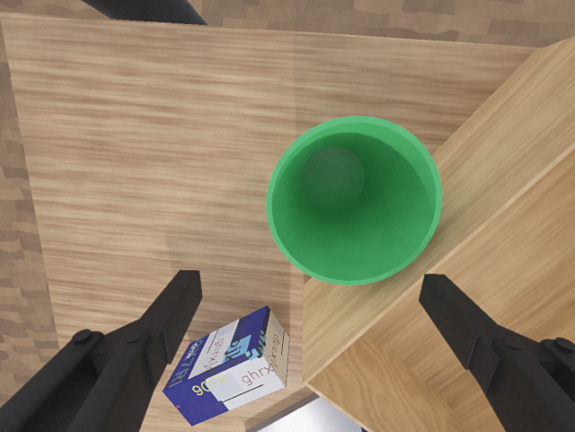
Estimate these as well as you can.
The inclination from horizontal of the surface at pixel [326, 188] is 0 degrees.
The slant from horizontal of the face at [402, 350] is 0 degrees.
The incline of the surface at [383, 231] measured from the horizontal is 83 degrees.
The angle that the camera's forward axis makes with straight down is 16 degrees.
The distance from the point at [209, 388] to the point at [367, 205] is 21.1 cm.
